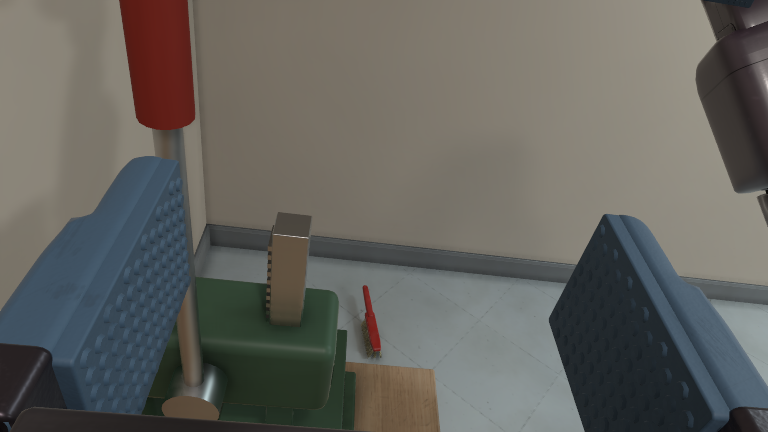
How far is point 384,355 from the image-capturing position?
185.8 cm

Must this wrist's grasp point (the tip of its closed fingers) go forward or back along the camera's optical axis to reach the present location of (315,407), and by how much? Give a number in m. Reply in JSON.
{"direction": "forward", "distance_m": 0.303}

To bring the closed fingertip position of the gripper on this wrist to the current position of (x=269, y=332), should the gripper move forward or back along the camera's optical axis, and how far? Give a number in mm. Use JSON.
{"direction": "forward", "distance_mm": 268}

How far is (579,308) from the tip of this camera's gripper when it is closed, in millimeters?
48

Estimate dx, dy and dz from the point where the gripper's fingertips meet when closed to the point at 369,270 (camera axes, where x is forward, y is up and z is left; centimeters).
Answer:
(203.9, -21.1, 5.9)

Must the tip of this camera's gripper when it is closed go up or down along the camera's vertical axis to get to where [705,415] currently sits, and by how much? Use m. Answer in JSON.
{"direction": "down", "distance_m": 0.024}

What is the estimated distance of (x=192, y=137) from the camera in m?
1.740

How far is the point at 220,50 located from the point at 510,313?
4.618 ft

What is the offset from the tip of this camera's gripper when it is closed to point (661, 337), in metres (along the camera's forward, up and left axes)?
(-0.032, -0.014, -0.050)

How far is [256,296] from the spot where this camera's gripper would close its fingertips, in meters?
0.315

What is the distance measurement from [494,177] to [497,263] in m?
0.424

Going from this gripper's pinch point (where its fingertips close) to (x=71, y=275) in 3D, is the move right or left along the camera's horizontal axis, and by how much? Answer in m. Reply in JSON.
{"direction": "left", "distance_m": 0.049}

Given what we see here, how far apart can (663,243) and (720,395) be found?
2.348 m

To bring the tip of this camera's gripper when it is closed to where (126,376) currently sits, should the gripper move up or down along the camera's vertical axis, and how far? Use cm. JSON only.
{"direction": "down", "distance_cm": 2.0}

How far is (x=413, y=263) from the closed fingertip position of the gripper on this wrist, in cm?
209.3

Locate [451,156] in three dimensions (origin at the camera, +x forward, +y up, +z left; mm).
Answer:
(1908, 210, -238)

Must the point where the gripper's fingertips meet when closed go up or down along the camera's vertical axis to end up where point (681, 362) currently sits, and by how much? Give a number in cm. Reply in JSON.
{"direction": "down", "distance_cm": 1.7}

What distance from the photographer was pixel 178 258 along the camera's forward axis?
0.122 m

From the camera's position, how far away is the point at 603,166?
6.365ft

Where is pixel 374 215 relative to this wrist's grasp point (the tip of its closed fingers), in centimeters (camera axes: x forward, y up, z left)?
(194.0, 1.0, 3.7)
